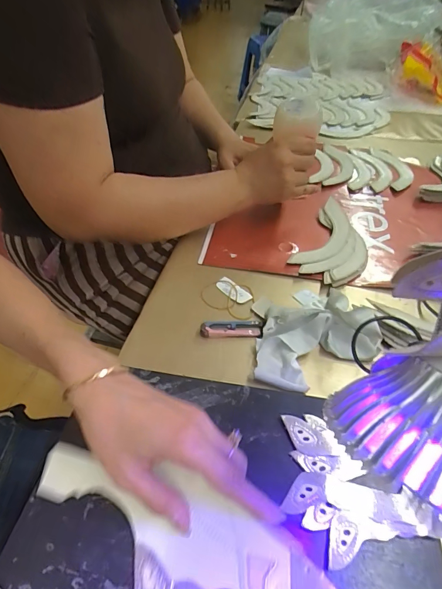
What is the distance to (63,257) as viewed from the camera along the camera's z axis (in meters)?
0.55

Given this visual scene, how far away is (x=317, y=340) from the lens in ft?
1.25

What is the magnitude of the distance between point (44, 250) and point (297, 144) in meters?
0.41

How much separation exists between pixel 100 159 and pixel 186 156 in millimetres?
213

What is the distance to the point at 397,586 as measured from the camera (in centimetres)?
23.7

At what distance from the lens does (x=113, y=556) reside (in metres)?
0.24

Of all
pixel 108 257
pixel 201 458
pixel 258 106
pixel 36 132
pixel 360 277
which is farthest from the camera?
pixel 258 106

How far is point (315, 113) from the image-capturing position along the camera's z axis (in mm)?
448

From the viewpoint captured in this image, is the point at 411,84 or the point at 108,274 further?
the point at 411,84

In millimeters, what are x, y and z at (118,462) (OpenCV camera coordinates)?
(-67, 110, 228)

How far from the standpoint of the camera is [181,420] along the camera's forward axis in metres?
0.23

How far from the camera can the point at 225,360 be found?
38.1cm

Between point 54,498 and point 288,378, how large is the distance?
22.7 cm

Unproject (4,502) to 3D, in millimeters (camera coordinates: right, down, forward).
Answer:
(-205, 197, 330)

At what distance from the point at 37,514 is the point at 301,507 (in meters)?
0.20

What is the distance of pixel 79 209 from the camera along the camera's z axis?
41.6 cm

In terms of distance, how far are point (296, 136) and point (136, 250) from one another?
302 millimetres

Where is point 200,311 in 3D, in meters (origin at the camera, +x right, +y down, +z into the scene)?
(-0.026, 0.021, 0.430)

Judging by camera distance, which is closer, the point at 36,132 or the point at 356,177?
the point at 36,132

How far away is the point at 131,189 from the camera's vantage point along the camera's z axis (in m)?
0.43

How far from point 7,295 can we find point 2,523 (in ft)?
0.69

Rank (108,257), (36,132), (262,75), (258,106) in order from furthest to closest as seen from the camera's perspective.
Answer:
(262,75), (258,106), (108,257), (36,132)

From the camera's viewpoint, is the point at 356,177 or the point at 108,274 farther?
the point at 356,177
